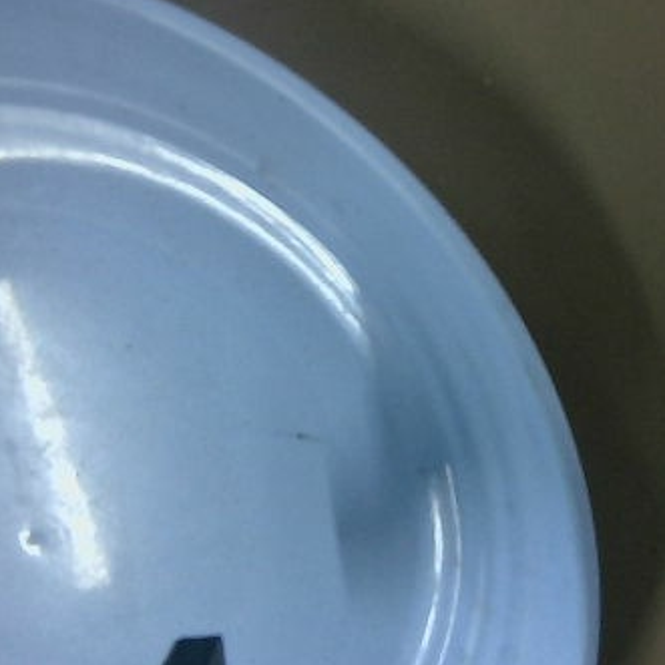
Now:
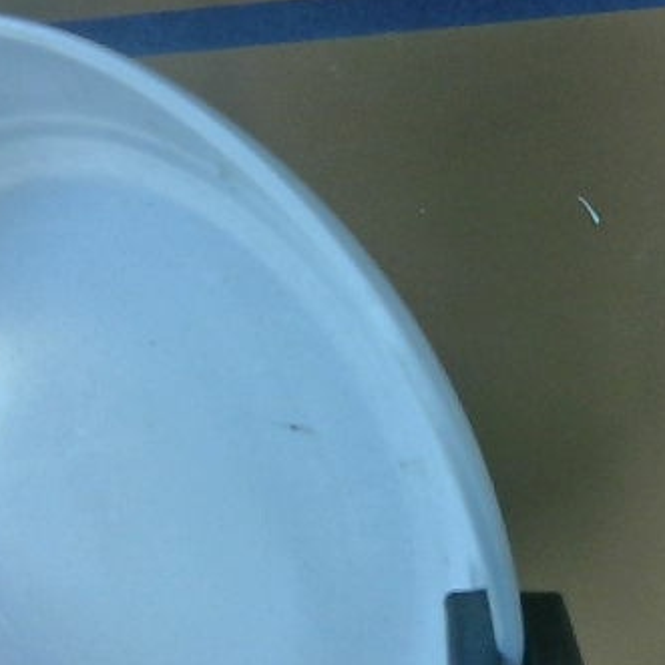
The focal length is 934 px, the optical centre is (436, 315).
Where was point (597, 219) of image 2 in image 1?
out of view
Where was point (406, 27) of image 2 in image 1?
out of view
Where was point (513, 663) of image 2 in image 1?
on the gripper
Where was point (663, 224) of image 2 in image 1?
out of view
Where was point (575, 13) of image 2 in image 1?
out of view
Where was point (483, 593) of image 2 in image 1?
on the gripper
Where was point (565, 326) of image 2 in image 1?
out of view
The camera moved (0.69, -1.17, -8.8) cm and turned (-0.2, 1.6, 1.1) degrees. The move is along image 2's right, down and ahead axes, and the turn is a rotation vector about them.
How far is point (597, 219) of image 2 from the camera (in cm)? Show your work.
In image 1: out of view, so can't triangulate
Depth ≈ 23.4 cm
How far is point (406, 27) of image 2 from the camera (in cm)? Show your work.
In image 1: out of view, so can't triangulate
Depth ≈ 22.5 cm
